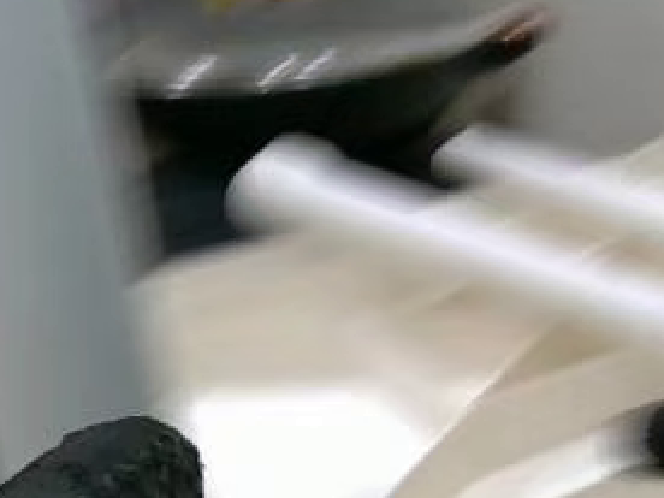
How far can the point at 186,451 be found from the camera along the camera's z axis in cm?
9.7

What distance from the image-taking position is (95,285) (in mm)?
195

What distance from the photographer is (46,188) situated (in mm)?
188

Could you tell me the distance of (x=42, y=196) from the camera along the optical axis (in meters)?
0.188

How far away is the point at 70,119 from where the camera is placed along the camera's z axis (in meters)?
0.188

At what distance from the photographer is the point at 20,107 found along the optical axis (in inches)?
7.23
